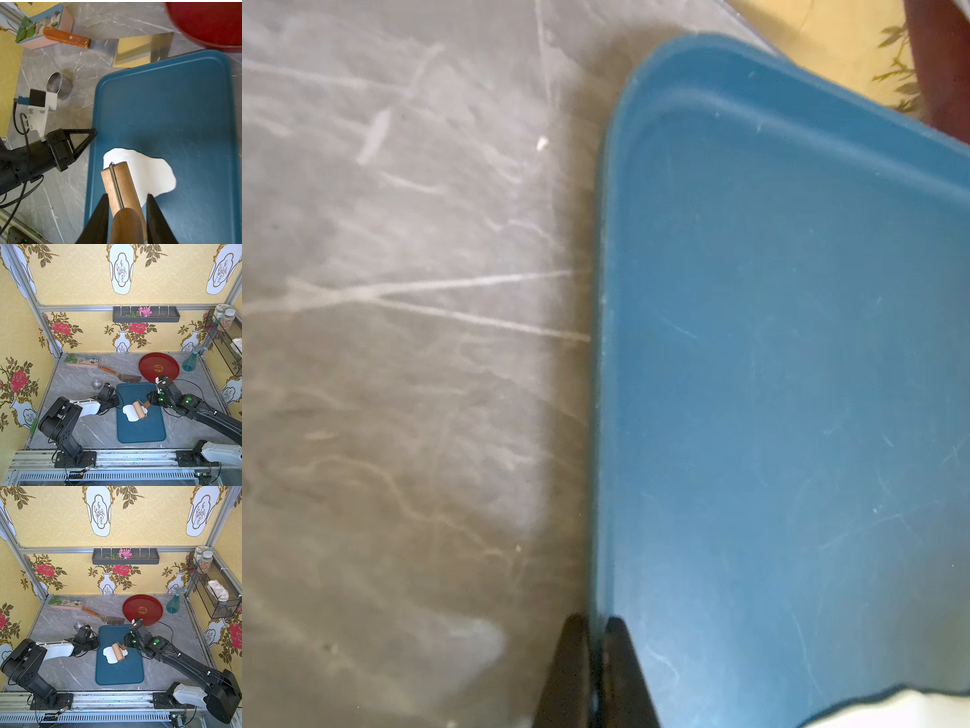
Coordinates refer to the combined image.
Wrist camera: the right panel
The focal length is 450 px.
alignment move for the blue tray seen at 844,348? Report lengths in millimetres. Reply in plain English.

Aligning the claw with the blue tray seen at 844,348 in the gripper's own frame takes 76 mm right and 38 mm up.

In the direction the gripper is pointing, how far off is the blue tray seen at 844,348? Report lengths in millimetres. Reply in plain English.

The blue tray seen at 844,348 lies ahead of the gripper tips, along the gripper axis, by 61 mm.

